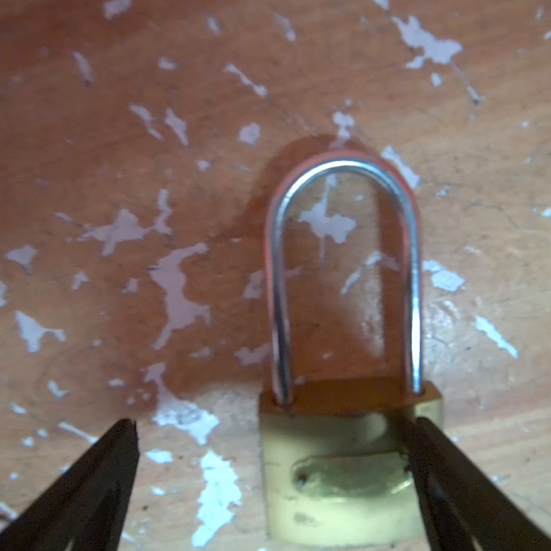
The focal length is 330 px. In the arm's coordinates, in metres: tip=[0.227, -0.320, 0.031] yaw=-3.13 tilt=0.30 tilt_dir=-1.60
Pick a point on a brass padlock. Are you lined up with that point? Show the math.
Brass padlock: at (342, 477)
Where the gripper would land: (267, 423)
Error right in the picture ~ 0.023 m
Error up in the picture ~ -0.015 m
Picture right, in the arm's axes = (cos(yaw), sin(yaw)) = (cos(-3.13), sin(-3.13)) = (-1.000, -0.012)
Picture up, in the arm's axes = (-sin(yaw), cos(yaw)) = (0.012, -1.000)
Move = error right * picture right + error up * picture up = 0.023 * (-1.000, -0.012) + (-0.015) * (0.012, -1.000) = (-0.023, 0.015) m
New position = tip + move = (0.227, -0.320) + (-0.023, 0.015) = (0.204, -0.305) m
Distance to move = sqrt((-0.023)**2 + 0.015**2) = 0.027 m
Lined up (within 0.02 m)? 0.027 >= 0.02, so no
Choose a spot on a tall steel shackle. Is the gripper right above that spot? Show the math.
Tall steel shackle: at (346, 164)
Where the gripper would land: (267, 423)
Error right in the picture ~ 0.024 m
Error up in the picture ~ 0.073 m
Picture right, in the arm's axes = (cos(yaw), sin(yaw)) = (cos(-3.13), sin(-3.13)) = (-1.000, -0.012)
Picture up, in the arm's axes = (-sin(yaw), cos(yaw)) = (0.012, -1.000)
Move = error right * picture right + error up * picture up = 0.024 * (-1.000, -0.012) + 0.073 * (0.012, -1.000) = (-0.023, -0.073) m
New position = tip + move = (0.227, -0.320) + (-0.023, -0.073) = (0.204, -0.393) m
Distance to move = sqrt((-0.023)**2 + (-0.073)**2) = 0.077 m
Lined up (within 0.02 m)? 0.077 >= 0.02, so no
